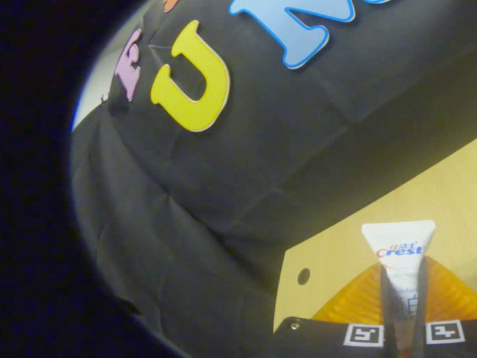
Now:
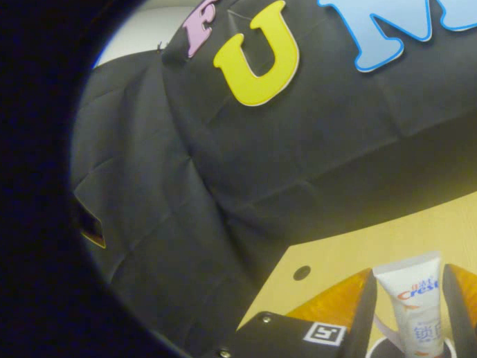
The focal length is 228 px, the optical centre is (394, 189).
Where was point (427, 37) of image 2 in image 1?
[351, 17]
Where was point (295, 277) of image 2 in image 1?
[300, 281]
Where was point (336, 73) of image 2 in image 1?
[268, 77]
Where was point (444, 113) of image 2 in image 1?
[389, 91]
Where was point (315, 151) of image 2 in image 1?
[276, 157]
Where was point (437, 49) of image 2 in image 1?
[364, 27]
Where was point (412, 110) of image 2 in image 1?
[355, 95]
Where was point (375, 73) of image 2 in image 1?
[307, 66]
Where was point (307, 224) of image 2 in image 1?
[294, 224]
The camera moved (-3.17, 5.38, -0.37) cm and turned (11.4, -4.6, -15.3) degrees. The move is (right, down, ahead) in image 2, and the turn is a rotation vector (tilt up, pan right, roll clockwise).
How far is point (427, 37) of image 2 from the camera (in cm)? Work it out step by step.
In image 1: (351, 17)
Lens distortion: too large to triangulate
Depth by eye ≈ 35.4 cm
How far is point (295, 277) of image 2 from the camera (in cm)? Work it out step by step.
In image 1: (300, 281)
Lens distortion: too large to triangulate
Depth by eye ≈ 41.6 cm
